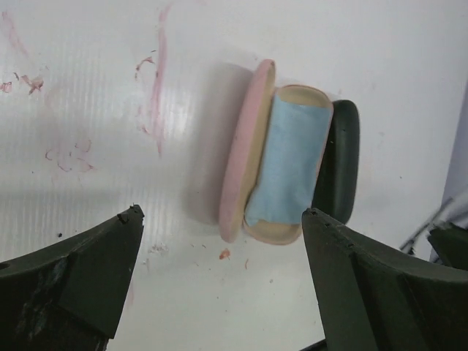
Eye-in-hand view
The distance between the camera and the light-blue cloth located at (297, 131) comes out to 0.292 m.
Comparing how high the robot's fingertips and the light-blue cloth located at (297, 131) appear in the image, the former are lower.
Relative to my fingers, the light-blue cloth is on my right.
